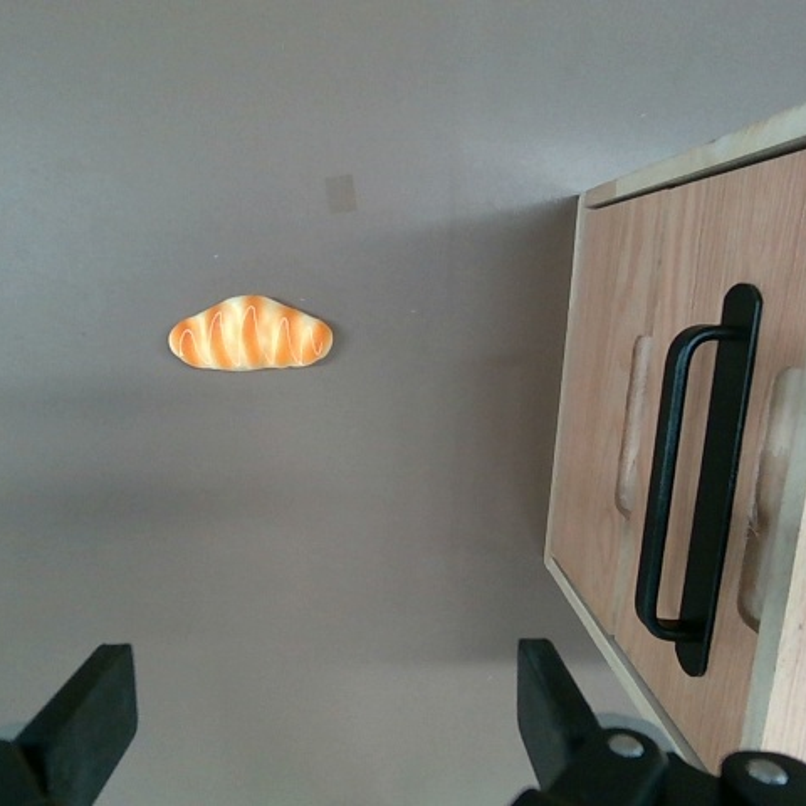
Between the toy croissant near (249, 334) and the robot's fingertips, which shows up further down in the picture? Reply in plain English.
The robot's fingertips are further down in the picture.
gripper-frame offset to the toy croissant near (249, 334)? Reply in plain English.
The gripper should go 86 mm to the left, 53 mm up and 388 mm forward.
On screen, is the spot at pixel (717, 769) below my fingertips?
Yep.
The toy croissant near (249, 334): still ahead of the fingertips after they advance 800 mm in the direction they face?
Nope.
